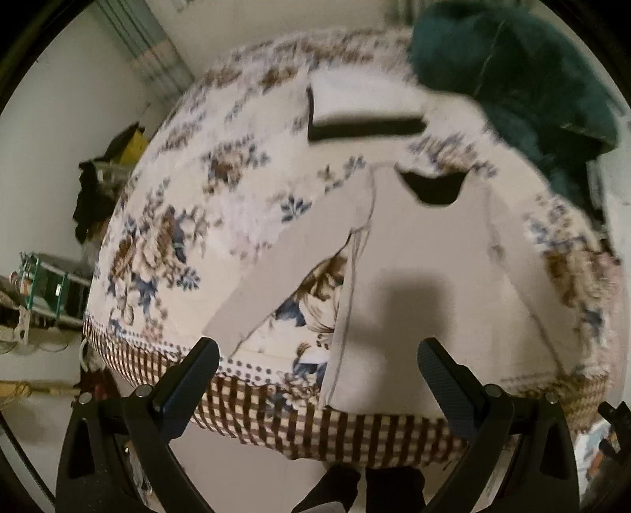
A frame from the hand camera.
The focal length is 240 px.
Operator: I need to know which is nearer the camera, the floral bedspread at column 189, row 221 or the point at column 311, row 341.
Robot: the point at column 311, row 341
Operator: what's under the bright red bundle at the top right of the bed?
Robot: That bundle is dark green, not red
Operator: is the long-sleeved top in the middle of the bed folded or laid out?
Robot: It's laid out flat with the sleeves spread.
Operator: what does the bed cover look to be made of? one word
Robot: Fabric
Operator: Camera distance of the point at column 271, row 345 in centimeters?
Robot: 42.1 cm
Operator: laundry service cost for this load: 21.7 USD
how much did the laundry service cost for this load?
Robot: 21.7 USD
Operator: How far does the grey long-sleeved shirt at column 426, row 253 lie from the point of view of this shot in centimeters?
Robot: 42.6 cm
